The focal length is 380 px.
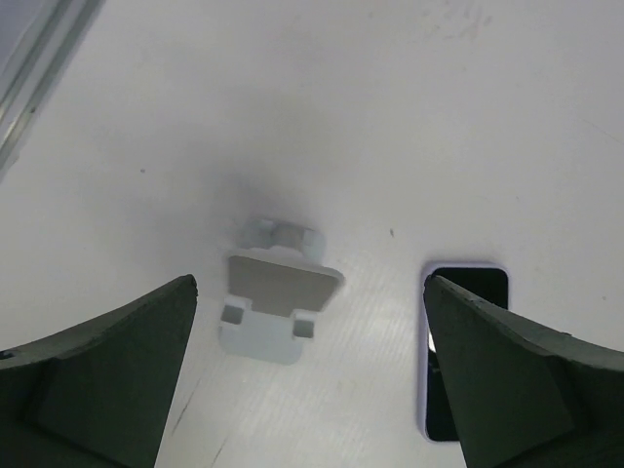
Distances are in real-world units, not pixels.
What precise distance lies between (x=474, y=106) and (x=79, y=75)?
1.086 feet

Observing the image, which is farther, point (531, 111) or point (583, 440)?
point (531, 111)

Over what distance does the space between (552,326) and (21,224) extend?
45.3 cm

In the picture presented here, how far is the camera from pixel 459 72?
333 millimetres

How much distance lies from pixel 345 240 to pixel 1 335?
0.28 meters

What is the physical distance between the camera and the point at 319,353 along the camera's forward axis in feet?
1.04

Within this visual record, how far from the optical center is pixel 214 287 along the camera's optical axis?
31.1 centimetres

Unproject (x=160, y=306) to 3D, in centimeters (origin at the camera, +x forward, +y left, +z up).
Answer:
(11.7, 4.7, -2.0)

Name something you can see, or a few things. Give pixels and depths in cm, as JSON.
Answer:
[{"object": "lavender phone", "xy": [482, 284], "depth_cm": 32.0}, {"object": "white folding stand", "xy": [276, 302], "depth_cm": 24.5}]

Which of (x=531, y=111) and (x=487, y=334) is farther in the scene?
(x=531, y=111)

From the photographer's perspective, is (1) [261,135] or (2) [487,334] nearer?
(2) [487,334]

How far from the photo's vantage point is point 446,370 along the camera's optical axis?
5.06 inches

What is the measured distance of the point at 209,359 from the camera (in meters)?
0.31

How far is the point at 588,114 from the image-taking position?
0.34m

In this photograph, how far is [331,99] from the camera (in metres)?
0.32

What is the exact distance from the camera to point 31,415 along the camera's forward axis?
0.07 meters

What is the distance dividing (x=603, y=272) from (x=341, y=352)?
0.812 ft

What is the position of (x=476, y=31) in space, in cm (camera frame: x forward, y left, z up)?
(33.5, -14.3, 18.4)
